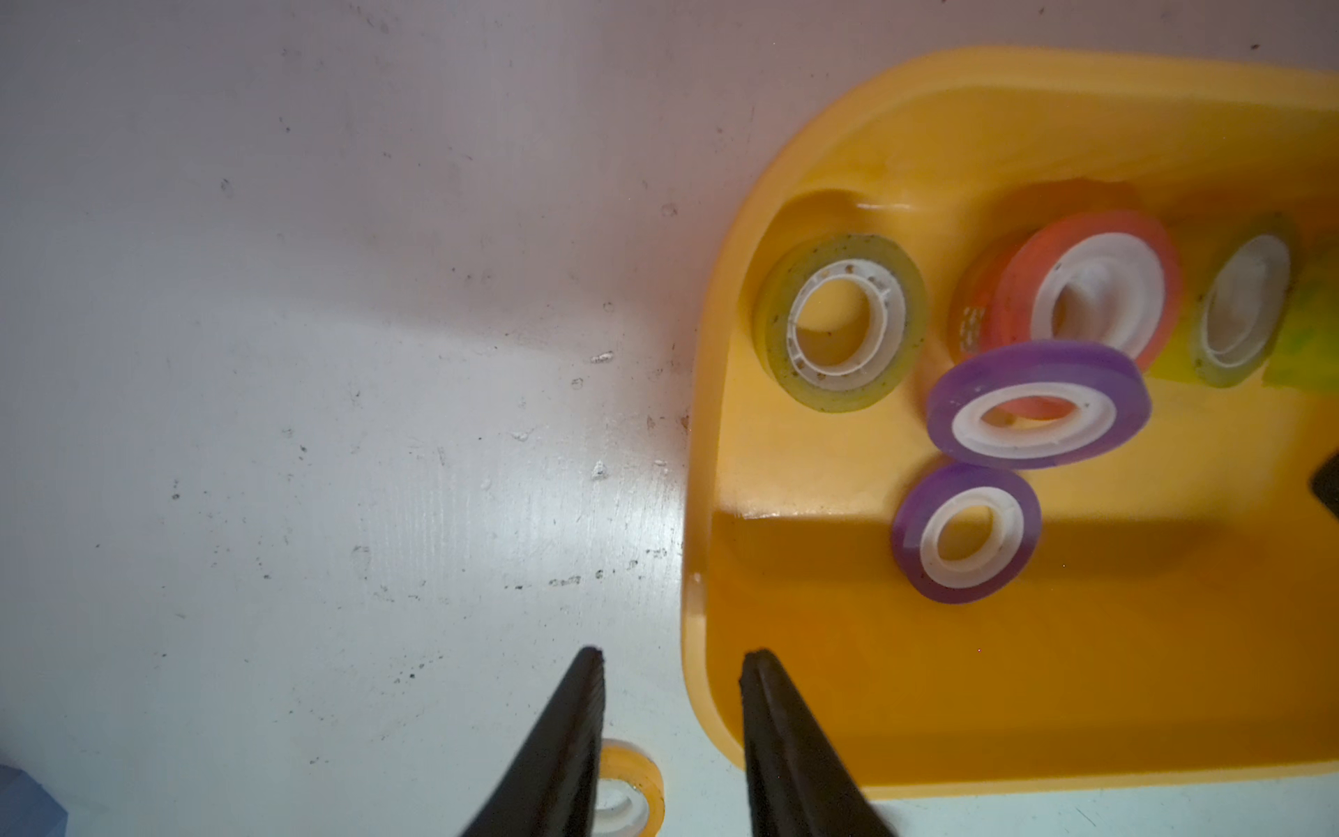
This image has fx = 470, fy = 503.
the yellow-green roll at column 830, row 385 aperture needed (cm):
5
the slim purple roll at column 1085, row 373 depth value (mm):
133
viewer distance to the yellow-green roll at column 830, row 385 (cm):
15
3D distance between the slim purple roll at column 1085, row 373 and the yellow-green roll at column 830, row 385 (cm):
7
